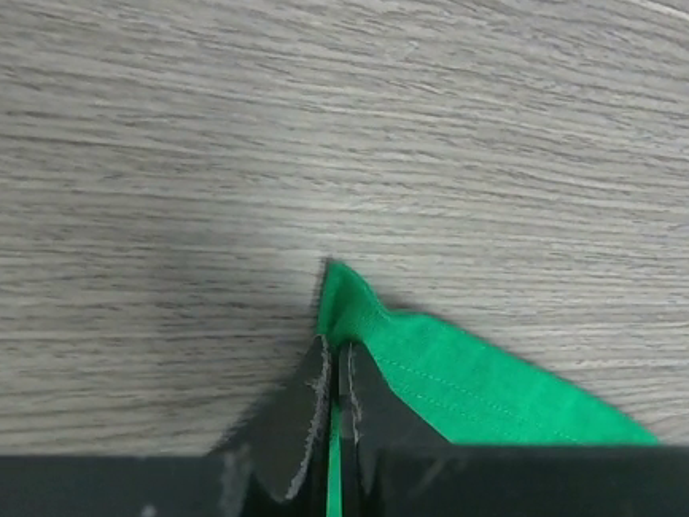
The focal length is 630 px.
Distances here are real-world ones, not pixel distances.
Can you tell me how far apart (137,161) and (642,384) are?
0.168m

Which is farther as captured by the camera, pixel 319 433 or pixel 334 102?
pixel 334 102

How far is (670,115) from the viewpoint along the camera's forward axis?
187 mm

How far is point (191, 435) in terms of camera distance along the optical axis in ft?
0.467

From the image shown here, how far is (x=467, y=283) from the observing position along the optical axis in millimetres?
166

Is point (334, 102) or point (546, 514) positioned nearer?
point (546, 514)

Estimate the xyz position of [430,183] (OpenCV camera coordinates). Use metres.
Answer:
(0.022, -0.019, 0.157)

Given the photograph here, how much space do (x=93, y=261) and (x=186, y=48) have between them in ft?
0.157

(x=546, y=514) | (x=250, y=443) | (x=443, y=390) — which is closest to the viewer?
(x=546, y=514)

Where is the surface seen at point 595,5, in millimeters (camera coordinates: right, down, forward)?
(68, -69, 169)

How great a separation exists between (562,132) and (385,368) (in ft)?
0.264

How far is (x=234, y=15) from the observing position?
13.2 centimetres

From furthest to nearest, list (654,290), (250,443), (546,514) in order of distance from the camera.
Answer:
(654,290), (250,443), (546,514)

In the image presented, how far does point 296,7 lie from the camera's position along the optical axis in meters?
0.137

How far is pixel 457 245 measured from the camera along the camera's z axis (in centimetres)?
16.3

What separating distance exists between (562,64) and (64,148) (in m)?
0.126

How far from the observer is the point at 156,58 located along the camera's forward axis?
0.417 feet

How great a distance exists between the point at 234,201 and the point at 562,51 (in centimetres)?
9.7

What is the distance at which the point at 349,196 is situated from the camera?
149mm

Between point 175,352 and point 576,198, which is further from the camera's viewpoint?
point 576,198

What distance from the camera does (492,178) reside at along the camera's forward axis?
0.164 metres

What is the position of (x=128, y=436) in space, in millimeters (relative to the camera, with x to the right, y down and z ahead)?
(-48, 39, 136)

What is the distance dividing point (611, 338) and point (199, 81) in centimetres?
14.2
